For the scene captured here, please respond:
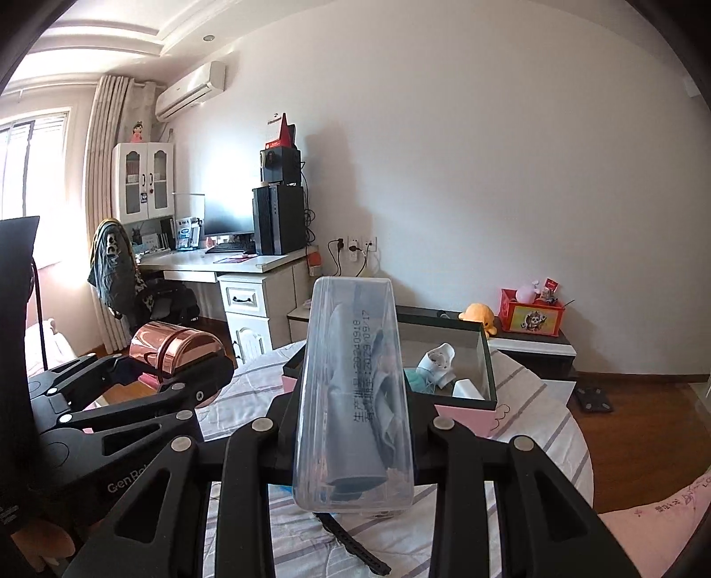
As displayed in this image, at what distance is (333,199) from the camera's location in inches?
58.92

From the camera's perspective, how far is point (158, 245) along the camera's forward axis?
1973mm

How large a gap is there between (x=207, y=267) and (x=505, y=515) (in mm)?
1489

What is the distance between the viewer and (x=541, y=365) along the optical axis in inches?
40.39

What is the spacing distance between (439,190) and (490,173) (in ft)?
0.984

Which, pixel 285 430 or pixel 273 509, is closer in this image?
pixel 285 430

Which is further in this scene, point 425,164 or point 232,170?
point 232,170

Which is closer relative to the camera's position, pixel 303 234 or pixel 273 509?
pixel 273 509

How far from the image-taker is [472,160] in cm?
117.9

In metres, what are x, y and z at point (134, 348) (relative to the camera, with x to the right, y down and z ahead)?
(-0.137, 0.028, 0.132)

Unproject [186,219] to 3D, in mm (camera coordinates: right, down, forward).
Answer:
(-1383, -719, 1934)

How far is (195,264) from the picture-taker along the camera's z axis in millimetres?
1354

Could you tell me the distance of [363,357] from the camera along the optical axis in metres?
0.096

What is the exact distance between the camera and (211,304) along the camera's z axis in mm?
2210

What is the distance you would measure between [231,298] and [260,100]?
4.549ft

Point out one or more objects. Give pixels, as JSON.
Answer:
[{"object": "clear plastic case", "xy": [353, 400]}]

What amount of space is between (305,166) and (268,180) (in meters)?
0.312

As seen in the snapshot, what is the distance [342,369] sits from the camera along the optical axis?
9.3 centimetres
